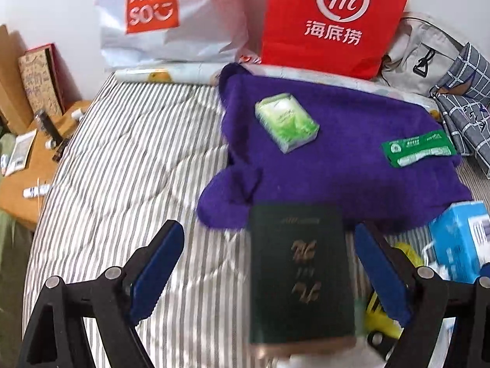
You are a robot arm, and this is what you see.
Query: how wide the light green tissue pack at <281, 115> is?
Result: My estimate is 7.8 centimeters.
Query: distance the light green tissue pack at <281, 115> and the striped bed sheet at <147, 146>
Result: They're about 17.6 centimeters apart.
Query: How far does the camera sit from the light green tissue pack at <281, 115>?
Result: The camera is 29.9 centimeters from the light green tissue pack at <281, 115>.
